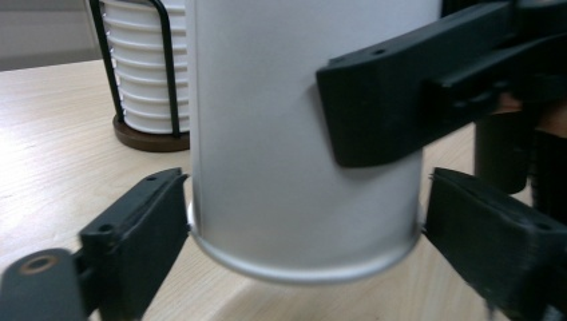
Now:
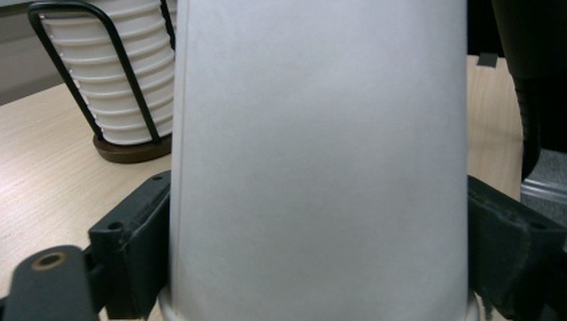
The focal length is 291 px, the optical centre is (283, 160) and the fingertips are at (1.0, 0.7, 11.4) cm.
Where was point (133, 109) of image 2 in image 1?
[162, 99]
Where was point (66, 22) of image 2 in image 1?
[123, 4]
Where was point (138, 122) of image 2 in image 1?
[164, 113]
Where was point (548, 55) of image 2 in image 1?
out of view
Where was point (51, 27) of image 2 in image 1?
[106, 6]
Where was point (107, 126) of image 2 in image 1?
[131, 110]
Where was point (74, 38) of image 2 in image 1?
[126, 20]
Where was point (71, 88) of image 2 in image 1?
[107, 67]
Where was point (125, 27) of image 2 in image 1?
[177, 21]
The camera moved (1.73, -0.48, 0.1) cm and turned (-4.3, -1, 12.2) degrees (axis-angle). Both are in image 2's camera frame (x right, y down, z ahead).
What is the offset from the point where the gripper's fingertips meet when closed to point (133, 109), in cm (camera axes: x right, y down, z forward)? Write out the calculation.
Same point in image 1: (162, 99)
Lens distortion: small
With the camera's turn undone = (162, 99) rotated by (4.3, 1, -12.2) degrees = (154, 103)
Shift in x = 154 - 133 = 21 px
Pixels from centre = 154 - 283 = -129 px
Depth = (focal length * move right - pixels from centre * move ahead) / shift = (291 * 1.73 - (-129) * 0.1) / 21 = (503.43 - (-12.9)) / 21 = 516.33 / 21 = 24.6 cm
Right of the camera = (x - centre x) * depth / focal length = (133 - 283) * 24.6 / 291 = -12.7 cm
Down from the camera = (y - centre y) * depth / focal length = (109 - 160) * 24.6 / 291 = -4.3 cm
Offset = (right, down, depth) - fingertips = (-12.7, -4.3, 24.6) - (1.0, 0.7, 11.4) = (-13.7, -5.0, 13.2) cm
Between the fingers? no
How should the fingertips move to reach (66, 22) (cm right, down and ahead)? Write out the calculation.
Same point in image 1: (123, 4)
Lens distortion: small
With the camera's turn undone = (123, 4) rotated by (4.3, 1, -12.2) degrees = (91, 15)
Shift in x = 91 - 66 = 25 px
Pixels from centre = 91 - 283 = -192 px
Depth = (focal length * move right - pixels from centre * move ahead) / shift = (291 * 1.73 - (-192) * 0.1) / 25 = (503.43 - (-19.2)) / 25 = 522.63 / 25 = 20.9 cm
Right of the camera: about -15.8 cm
Down from the camera: about -10.1 cm
Offset = (right, down, depth) - fingertips = (-15.8, -10.1, 20.9) - (1.0, 0.7, 11.4) = (-16.8, -10.8, 9.5) cm
Between the fingers? no
